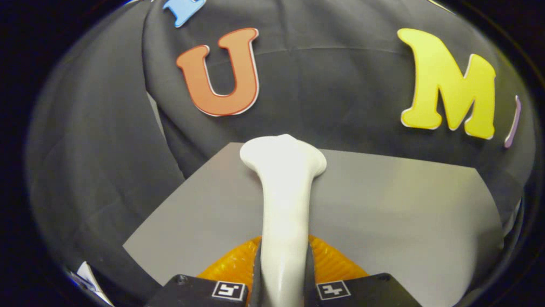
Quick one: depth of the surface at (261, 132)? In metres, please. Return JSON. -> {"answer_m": 0.51}
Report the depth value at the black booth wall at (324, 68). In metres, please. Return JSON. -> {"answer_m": 0.36}
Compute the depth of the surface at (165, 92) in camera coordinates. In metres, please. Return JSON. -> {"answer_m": 0.48}
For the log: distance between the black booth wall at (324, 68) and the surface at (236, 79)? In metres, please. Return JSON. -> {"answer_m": 0.23}
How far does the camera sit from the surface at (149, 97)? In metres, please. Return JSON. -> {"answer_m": 0.49}
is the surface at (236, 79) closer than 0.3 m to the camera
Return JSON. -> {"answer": false}
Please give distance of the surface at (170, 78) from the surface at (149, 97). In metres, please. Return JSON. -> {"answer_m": 0.12}
